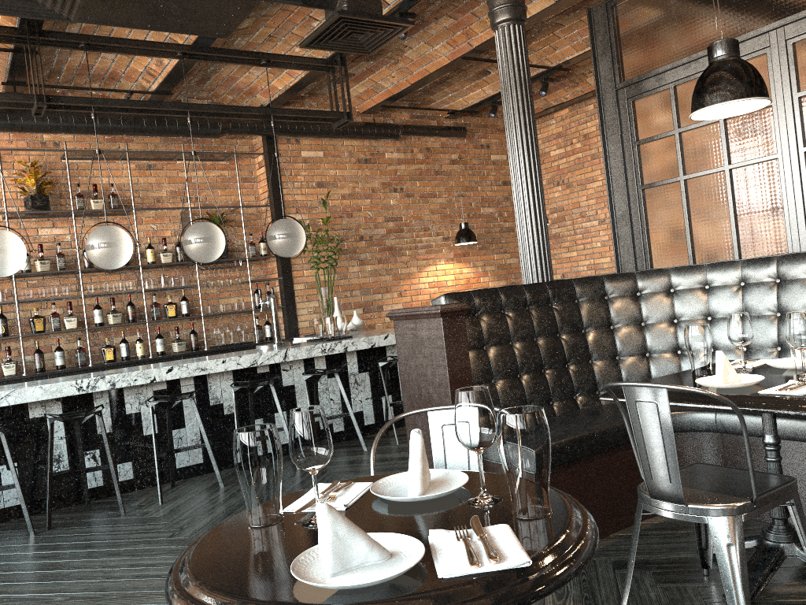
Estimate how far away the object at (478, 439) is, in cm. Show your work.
Opposite edges: (471, 385), (483, 507)
Actual size ≈ 26.3 cm
Size in the image = √((483 - 471)² + (507 - 385)²) = 123 px
Focal length ≈ 700 px
Distance from the camera = focal length · actual size / size in the image = 700 · 26.3 / 123 = 149.7 cm
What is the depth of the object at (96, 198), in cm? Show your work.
Opposite edges: (95, 183), (95, 210)
Actual size ≈ 26.6 cm
Size in the image = 210 - 183 = 27 px
Distance from the camera = focal length · actual size / size in the image = 700 · 26.6 / 27 = 689.6 cm
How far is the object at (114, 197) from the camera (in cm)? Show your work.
Opposite edges: (111, 183), (115, 209)
Actual size ≈ 27.0 cm
Size in the image = √((115 - 111)² + (209 - 183)²) = 26 px
Distance from the camera = focal length · actual size / size in the image = 700 · 27.0 / 26 = 726.9 cm
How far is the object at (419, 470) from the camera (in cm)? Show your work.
Opposite edges: (423, 437), (371, 493)
Actual size ≈ 17.8 cm
Size in the image = √((423 - 371)² + (493 - 437)²) = 76 px
Distance from the camera = focal length · actual size / size in the image = 700 · 17.8 / 76 = 163.9 cm
